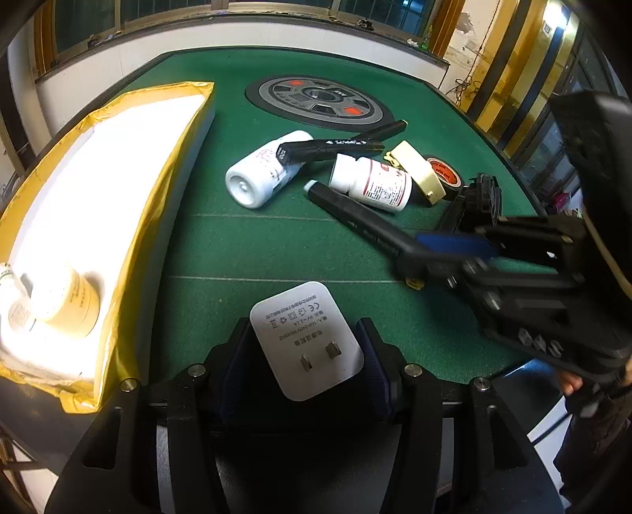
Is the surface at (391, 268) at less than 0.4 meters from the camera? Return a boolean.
true

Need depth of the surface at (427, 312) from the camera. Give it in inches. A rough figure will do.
About 6 inches.

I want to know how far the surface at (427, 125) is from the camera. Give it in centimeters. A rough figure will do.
Roughly 33 centimeters.

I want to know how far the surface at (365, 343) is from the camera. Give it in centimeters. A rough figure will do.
About 10 centimeters from the camera.

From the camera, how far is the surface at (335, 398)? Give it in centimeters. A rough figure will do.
The camera is 11 centimeters from the surface at (335, 398).

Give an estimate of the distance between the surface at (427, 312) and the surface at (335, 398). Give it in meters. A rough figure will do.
Just about 0.08 meters.

